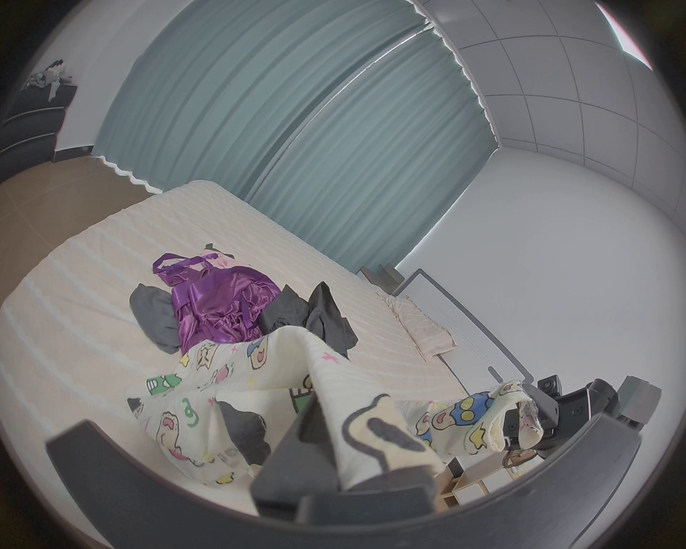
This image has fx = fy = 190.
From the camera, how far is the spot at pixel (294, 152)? 1.23 m or so.
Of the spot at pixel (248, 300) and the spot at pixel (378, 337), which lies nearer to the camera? The spot at pixel (248, 300) is nearer.
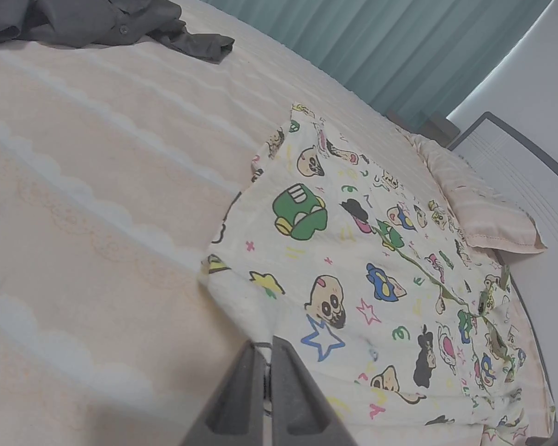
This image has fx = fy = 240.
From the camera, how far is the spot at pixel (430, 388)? 0.16 m or so.
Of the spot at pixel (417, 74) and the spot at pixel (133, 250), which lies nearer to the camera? The spot at pixel (133, 250) is nearer.
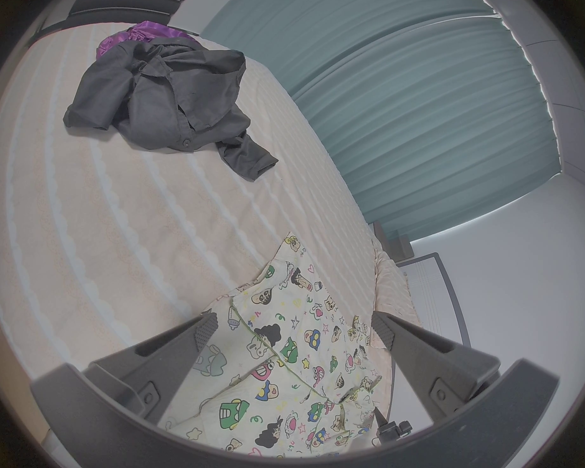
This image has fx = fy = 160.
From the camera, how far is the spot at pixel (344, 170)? 1.36 m or so.
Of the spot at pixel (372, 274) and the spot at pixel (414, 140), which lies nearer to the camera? The spot at pixel (372, 274) is nearer.
